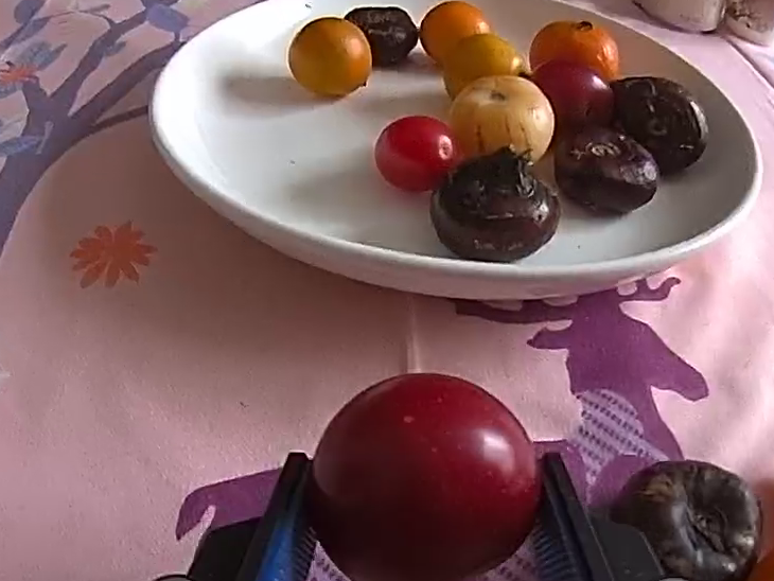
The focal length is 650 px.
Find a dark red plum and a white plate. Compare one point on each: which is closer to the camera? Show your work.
Dark red plum: at (424, 483), depth ≈ 9.7 cm
White plate: at (222, 145), depth ≈ 25.0 cm
Comparison: 9.7 < 25.0
Closer to the camera: dark red plum
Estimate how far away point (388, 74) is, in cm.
31.2
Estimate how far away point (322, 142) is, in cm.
26.4
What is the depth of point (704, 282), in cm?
23.4
